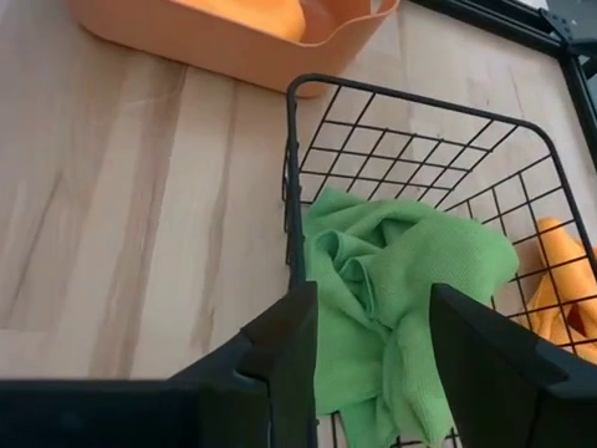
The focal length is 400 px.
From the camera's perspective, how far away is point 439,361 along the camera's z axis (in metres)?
0.093

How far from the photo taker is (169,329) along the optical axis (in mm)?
283

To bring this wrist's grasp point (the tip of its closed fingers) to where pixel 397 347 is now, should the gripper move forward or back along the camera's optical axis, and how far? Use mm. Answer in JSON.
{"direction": "forward", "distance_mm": 161}

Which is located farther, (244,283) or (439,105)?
(244,283)

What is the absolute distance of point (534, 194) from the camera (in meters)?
0.453

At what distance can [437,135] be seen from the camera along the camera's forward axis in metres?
0.441

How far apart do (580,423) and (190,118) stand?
1.155 ft

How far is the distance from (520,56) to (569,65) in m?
0.093

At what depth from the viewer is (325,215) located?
0.338 metres

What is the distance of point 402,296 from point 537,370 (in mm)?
217

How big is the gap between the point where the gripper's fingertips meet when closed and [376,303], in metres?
0.186

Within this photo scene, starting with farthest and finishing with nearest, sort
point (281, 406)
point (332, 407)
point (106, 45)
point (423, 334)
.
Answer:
1. point (106, 45)
2. point (332, 407)
3. point (423, 334)
4. point (281, 406)

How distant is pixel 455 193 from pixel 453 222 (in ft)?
0.583

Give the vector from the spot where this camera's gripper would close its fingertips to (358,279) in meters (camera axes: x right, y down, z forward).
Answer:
(0.024, 0.022, 0.190)

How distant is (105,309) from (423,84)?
1.327ft

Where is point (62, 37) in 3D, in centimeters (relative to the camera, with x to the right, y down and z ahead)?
(-19.3, -15.3, 35.0)

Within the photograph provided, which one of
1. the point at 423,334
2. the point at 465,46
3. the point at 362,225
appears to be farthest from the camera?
the point at 465,46

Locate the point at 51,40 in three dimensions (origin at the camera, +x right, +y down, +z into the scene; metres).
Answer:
(-0.199, -0.149, 0.346)

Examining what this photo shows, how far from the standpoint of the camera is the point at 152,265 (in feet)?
0.972

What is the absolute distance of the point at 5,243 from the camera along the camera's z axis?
276 millimetres

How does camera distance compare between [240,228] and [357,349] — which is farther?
[240,228]

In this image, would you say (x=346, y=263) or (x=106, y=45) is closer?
(x=346, y=263)

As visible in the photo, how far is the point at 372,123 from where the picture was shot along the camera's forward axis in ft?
1.369

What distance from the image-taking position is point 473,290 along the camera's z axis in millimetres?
238

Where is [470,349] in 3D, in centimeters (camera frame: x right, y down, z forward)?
(3.4, 2.5, 7.7)

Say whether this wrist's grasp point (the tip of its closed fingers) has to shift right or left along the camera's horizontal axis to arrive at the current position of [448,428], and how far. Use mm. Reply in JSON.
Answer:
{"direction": "right", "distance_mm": 72}

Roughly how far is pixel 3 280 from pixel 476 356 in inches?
11.43
